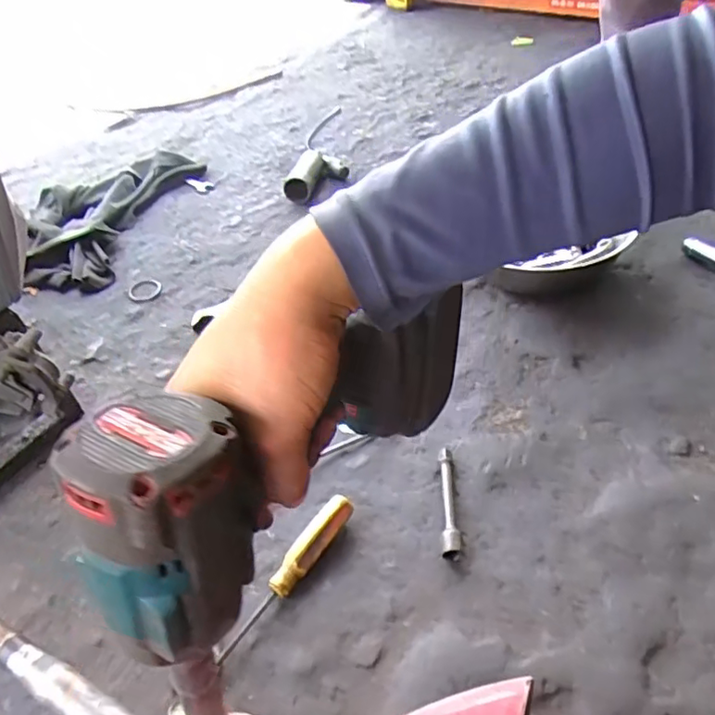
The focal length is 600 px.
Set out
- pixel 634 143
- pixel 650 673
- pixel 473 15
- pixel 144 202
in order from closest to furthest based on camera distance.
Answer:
1. pixel 634 143
2. pixel 650 673
3. pixel 144 202
4. pixel 473 15

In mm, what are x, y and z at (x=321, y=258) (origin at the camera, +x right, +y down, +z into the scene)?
(-15, -41, 248)

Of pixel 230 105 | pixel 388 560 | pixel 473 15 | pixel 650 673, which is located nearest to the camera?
pixel 650 673

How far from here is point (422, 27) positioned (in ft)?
6.11

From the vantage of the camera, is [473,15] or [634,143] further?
[473,15]

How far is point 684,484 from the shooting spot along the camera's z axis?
62.7cm

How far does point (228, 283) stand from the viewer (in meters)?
0.99

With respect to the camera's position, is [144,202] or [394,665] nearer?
[394,665]

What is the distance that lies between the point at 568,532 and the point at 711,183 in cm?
42.9

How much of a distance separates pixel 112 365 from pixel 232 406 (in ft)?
2.28

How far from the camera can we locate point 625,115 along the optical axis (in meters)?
0.23

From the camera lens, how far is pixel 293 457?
25.9 cm

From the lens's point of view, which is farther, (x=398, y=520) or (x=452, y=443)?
(x=452, y=443)

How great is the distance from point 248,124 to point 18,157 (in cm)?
54.1

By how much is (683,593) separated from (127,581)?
1.725 ft

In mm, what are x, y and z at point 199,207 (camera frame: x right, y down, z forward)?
(-312, -295, 1175)

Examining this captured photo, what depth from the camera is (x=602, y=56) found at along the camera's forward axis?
0.24m

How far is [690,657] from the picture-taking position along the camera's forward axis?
20.20 inches

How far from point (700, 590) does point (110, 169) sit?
1327 millimetres

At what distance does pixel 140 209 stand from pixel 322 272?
1031 mm

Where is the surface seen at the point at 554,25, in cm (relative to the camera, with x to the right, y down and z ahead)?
(59.7, -100.7, 180.6)

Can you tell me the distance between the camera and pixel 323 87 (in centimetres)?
154.0

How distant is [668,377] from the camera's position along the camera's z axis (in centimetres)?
72.7
